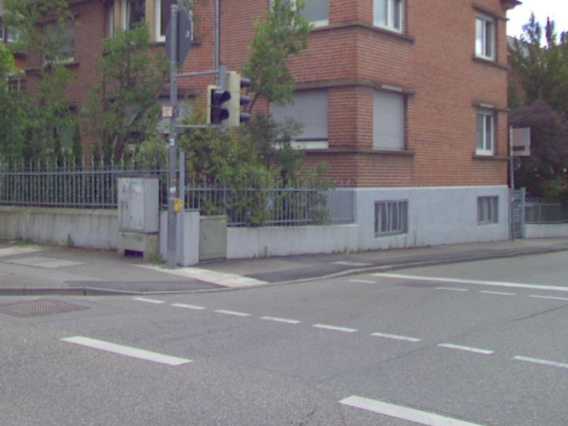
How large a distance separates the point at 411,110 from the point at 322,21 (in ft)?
10.9

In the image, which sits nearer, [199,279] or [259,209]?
[199,279]

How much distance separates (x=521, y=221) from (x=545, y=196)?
13.9 feet

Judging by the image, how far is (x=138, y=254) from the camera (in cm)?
1294

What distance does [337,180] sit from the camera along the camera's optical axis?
59.2 feet

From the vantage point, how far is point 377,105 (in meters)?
18.8

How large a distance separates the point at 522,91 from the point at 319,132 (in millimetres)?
20721

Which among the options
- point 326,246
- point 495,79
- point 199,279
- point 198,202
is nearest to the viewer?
point 199,279

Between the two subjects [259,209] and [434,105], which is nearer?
[259,209]

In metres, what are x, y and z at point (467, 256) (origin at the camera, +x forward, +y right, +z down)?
(19.48, 4.43, 1.01)

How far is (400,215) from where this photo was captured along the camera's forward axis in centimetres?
1946

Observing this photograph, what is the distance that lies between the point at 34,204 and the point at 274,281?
623 cm

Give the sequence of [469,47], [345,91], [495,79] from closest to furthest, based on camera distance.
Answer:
[345,91] < [469,47] < [495,79]

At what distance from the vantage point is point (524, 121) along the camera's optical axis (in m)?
28.4

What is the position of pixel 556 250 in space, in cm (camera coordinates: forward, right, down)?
(2390, 800, 103)

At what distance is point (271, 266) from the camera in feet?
47.0

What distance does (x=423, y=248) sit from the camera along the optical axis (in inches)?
805

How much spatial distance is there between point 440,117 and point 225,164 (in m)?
9.02

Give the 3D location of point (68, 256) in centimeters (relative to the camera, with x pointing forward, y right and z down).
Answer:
(1392, -400, 80)

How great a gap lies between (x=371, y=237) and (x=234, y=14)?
21.7 feet

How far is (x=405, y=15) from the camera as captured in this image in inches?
775

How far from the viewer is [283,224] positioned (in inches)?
630

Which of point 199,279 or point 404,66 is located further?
point 404,66
